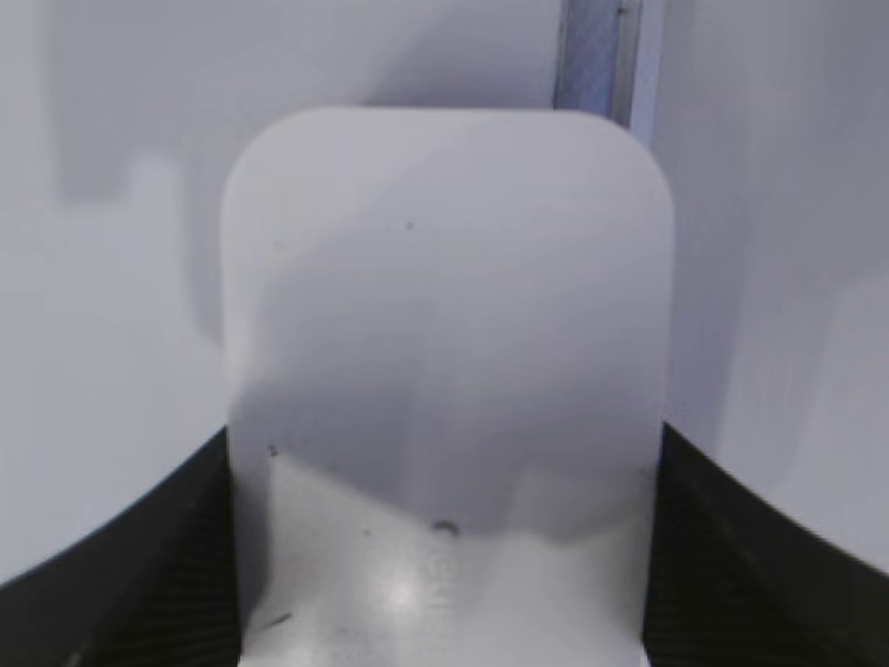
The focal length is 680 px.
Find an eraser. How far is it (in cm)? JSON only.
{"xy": [445, 305], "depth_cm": 9.7}
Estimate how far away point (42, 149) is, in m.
0.12
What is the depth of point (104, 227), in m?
0.12
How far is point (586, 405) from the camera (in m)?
0.10
